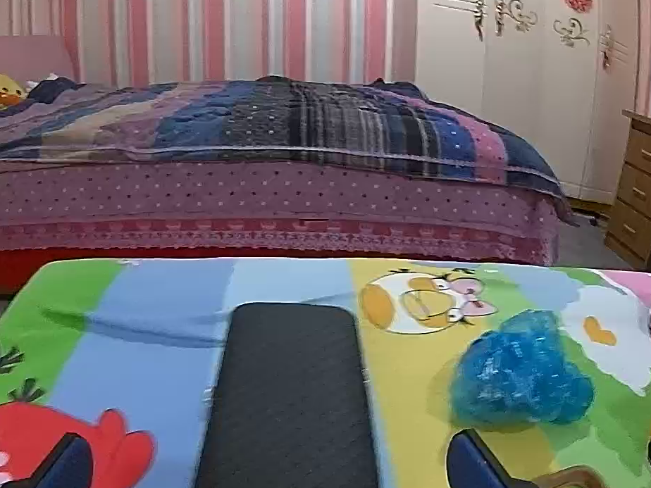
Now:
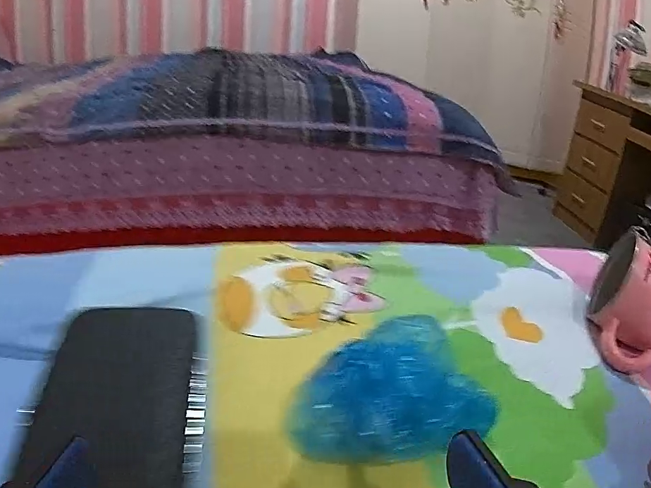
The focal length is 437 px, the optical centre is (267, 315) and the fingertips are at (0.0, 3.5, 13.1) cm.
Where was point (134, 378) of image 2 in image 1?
[310, 361]
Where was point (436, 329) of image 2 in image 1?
[554, 322]
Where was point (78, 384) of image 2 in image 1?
[253, 367]
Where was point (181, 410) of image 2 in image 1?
[357, 388]
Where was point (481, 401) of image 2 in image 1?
[582, 382]
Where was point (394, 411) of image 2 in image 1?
[533, 380]
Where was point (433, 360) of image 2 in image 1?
[555, 343]
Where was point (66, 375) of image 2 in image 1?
[240, 359]
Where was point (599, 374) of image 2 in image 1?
out of view
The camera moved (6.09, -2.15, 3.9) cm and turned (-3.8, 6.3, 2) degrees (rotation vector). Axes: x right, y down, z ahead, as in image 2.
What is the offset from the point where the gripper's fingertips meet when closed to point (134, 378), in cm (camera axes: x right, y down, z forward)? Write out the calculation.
Match in image 1: (310, 361)
Lens distortion: small
With the camera's turn undone = (310, 361) rotated by (3.8, -6.3, -2) degrees = (263, 331)
Shift in x = 263 − 134 = 129 px
Pixels from centre = 263 − 267 = -4 px
Depth = (focal length × move right − pixels from centre × move ahead) ÷ shift = (437 × 6.09 − (-4) × 3.9) ÷ 129 = (2661.33 − (-15.6)) ÷ 129 = 2676.93 ÷ 129 = 20.8 cm
Right of the camera ≈ -6.5 cm
Down from the camera ≈ 3.1 cm
From the fingertips = (right, down, depth) − fingertips = (-6.5, 3.1, 20.8) − (0.0, 3.5, 13.1) = (-6.5, -0.4, 7.7) cm
Between the fingers? no
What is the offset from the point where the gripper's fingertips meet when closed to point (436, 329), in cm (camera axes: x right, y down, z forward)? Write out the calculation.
Match in image 1: (554, 322)
Lens distortion: too large to triangulate
Estimated depth ≈ 17.9 cm
Right of the camera ≈ 7.3 cm
Down from the camera ≈ 0.6 cm
From the fingertips = (right, down, depth) − fingertips = (7.3, 0.6, 17.9) − (0.0, 3.5, 13.1) = (7.3, -2.9, 4.8) cm
Between the fingers? no
